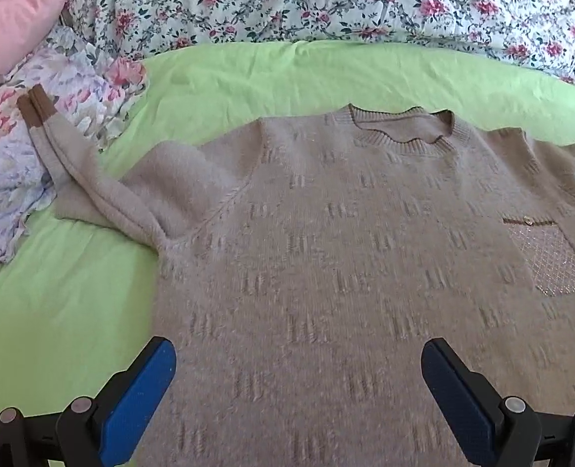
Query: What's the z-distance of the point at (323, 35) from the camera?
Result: 42.8 cm
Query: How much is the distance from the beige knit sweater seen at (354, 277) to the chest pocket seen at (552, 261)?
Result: 19.2 cm
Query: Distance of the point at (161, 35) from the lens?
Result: 43.5 cm
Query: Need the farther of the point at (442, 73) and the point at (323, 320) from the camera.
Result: The point at (442, 73)
